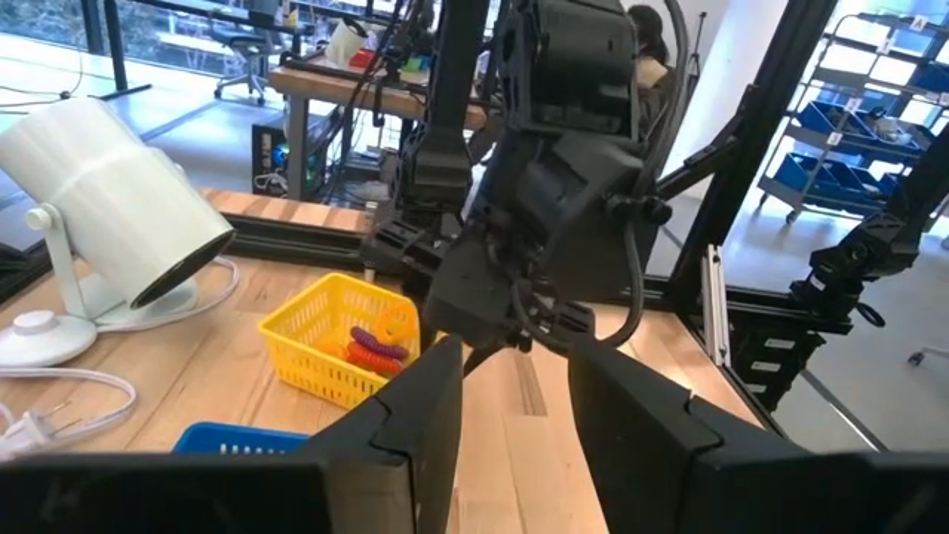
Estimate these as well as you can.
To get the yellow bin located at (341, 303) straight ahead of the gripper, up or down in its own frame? down
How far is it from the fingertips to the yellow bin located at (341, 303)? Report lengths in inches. ~15.5 in
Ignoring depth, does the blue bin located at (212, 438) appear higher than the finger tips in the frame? no
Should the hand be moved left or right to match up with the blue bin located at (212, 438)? left
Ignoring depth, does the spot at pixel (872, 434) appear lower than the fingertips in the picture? yes
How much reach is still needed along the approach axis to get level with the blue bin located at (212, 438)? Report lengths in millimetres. ~138 mm
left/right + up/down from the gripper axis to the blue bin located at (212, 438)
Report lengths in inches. 6.7 in left, 5.4 in down
